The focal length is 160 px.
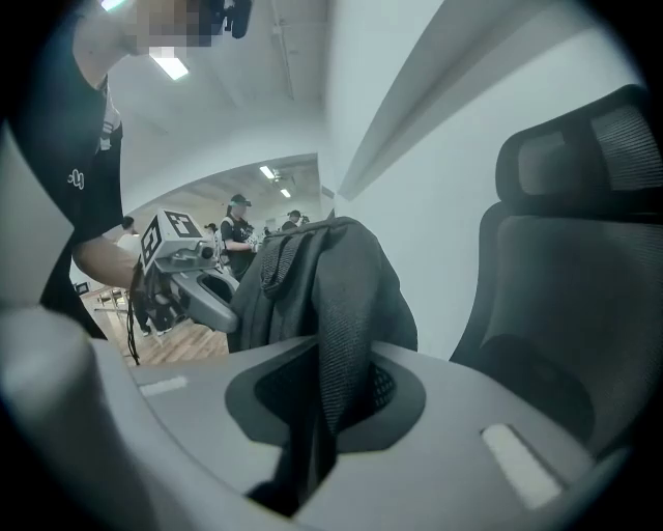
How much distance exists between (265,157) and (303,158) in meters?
0.558

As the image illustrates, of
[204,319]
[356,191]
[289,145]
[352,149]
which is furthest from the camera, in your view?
[289,145]

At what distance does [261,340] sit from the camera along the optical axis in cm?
12.6

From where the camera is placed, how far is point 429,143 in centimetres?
48.7

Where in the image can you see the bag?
(316,284)

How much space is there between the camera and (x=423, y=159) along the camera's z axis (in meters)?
0.554

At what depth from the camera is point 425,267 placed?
70.2cm

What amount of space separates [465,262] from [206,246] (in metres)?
0.697

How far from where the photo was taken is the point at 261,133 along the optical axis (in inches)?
71.75

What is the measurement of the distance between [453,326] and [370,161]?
1.204m

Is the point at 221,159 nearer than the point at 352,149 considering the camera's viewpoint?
No

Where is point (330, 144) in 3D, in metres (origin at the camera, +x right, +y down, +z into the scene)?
(-0.017, -1.487, 1.711)

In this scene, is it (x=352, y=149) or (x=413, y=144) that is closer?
(x=413, y=144)

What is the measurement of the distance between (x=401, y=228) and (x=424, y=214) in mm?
234

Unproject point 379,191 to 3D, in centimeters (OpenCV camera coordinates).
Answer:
(35.2, -52.7, 108.1)

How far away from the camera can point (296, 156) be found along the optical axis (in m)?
2.017

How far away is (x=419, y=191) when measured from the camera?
64.4cm

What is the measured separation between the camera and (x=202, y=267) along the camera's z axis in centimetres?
19.1
